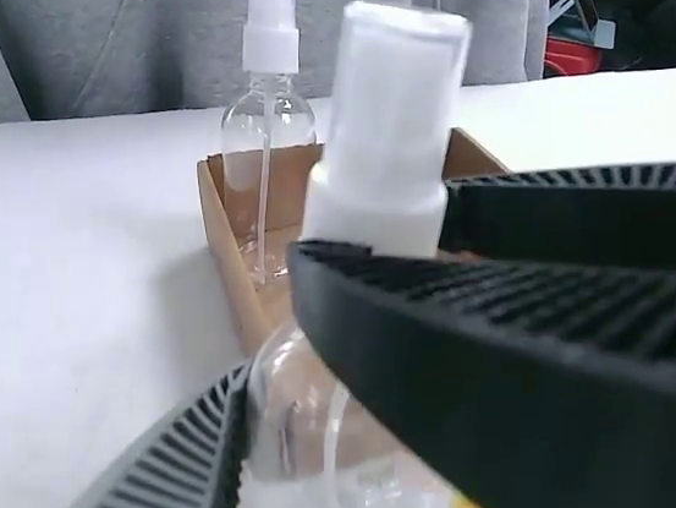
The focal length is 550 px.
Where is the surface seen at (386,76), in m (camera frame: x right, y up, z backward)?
(0.007, 0.025, -0.077)

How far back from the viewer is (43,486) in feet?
0.689

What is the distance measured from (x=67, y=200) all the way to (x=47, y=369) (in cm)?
14.0

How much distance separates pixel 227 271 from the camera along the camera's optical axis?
25.4 centimetres

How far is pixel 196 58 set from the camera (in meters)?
0.458

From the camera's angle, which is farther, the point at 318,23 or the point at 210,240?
the point at 318,23

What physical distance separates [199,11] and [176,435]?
41.7cm

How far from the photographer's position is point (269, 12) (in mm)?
218

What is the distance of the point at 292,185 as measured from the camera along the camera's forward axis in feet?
0.885

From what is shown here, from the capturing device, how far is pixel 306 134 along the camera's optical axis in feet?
0.825

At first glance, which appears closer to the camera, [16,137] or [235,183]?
[235,183]

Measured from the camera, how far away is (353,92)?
0.080m

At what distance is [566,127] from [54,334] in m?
0.418

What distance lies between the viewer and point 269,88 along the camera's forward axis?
0.234 m

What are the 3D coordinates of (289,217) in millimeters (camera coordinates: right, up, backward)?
(-25, 19, -286)

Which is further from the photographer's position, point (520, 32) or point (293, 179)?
point (520, 32)

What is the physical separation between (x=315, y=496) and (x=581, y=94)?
51.7 cm

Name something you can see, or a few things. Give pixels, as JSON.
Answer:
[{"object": "cardboard box", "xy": [226, 218]}]
